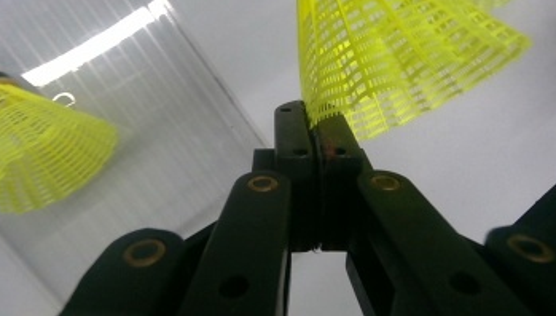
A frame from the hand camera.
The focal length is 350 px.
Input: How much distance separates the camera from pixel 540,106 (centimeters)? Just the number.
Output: 28.8
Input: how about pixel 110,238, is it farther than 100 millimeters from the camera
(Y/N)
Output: Y
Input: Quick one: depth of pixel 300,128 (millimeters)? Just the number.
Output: 102
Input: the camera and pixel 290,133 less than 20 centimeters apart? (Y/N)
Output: Y
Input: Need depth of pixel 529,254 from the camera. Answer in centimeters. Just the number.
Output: 6.0
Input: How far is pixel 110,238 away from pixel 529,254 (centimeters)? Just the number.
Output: 22.1
